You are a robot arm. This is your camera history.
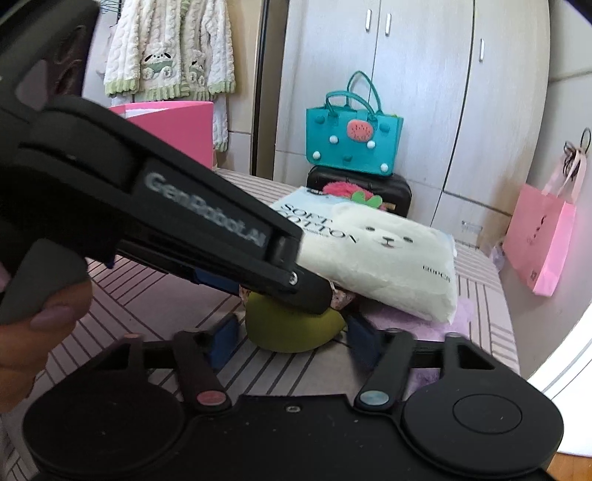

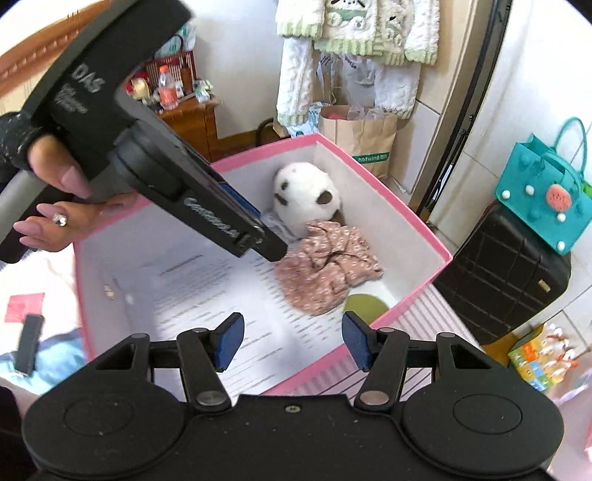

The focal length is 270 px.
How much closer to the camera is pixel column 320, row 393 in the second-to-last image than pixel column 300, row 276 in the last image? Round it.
14 centimetres
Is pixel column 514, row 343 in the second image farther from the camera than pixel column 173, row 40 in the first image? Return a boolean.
true
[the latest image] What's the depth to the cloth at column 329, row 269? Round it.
approximately 29 centimetres
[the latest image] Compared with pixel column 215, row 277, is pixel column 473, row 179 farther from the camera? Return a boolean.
true
